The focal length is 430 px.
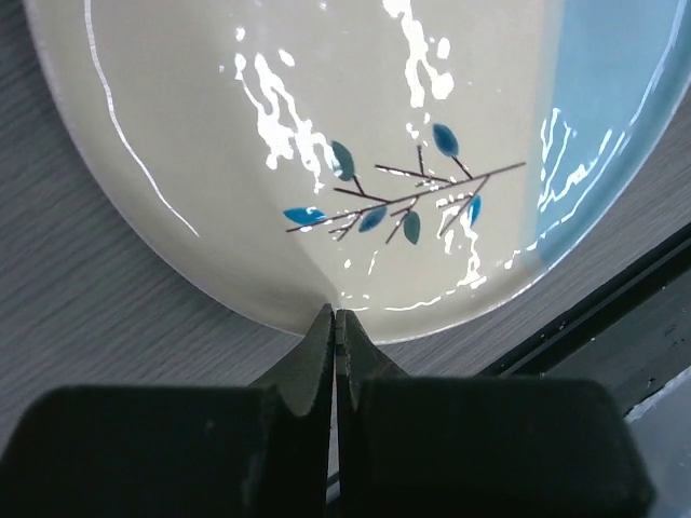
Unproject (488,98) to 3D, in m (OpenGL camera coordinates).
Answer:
(0.049, 0.056, -0.144)

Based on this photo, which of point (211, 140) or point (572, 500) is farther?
point (211, 140)

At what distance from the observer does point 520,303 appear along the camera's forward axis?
0.689 feet

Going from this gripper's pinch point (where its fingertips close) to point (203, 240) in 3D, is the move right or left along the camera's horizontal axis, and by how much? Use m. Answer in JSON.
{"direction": "left", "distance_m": 0.041}

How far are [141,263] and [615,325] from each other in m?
0.258

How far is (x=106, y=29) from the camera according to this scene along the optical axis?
0.328 feet

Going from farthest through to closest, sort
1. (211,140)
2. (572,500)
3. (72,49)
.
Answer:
(211,140) → (72,49) → (572,500)

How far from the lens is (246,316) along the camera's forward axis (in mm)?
146

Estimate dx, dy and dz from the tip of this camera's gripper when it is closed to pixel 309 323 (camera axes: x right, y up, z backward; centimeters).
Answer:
(-1.0, -0.5, -0.8)

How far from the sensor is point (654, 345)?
0.920ft

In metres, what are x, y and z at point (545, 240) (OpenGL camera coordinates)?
(0.087, 0.009, -0.185)

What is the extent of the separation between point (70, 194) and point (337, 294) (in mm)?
89

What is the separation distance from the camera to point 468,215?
163 millimetres

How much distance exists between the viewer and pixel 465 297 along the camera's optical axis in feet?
0.590

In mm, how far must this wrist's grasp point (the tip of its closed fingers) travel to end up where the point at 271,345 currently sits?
34

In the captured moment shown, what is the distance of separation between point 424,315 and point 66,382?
0.434 ft

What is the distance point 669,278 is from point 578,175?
5.28 inches

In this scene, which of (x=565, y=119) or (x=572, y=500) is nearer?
(x=572, y=500)

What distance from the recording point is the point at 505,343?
222 millimetres

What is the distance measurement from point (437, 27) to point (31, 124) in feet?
0.377

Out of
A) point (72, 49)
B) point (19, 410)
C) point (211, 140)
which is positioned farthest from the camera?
point (19, 410)

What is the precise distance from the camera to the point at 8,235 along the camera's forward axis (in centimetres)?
11.4

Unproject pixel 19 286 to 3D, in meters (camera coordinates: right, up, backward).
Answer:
(-0.095, -0.007, -0.121)

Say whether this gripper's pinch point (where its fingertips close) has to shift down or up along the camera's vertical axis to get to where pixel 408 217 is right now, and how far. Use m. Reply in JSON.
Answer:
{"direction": "up", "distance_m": 0.034}

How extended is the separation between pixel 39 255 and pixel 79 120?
0.042 metres

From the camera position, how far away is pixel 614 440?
0.106 feet

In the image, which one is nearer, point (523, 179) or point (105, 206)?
point (105, 206)
